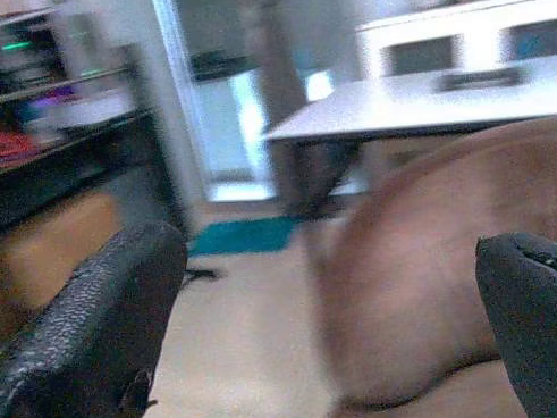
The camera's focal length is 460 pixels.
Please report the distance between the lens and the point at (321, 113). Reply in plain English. Looking through the camera, the point at (321, 113) is about 46.6 inches away.
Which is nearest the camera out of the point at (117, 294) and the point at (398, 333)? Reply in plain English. The point at (117, 294) and the point at (398, 333) differ in depth, and the closer of them is the point at (117, 294).
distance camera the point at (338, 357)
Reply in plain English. The distance from the camera to the point at (338, 357) comes out to 27.3 inches.
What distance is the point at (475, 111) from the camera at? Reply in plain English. The point at (475, 111) lies at roughly 36.2 inches from the camera.
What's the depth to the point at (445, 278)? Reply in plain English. The estimated depth of the point at (445, 278) from the camera is 28.3 inches.
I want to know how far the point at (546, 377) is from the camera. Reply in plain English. The point at (546, 377) has a depth from the camera of 2.9 inches.
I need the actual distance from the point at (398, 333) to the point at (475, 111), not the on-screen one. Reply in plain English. As the crow flies, the point at (398, 333) to the point at (475, 111) is 19.6 inches.
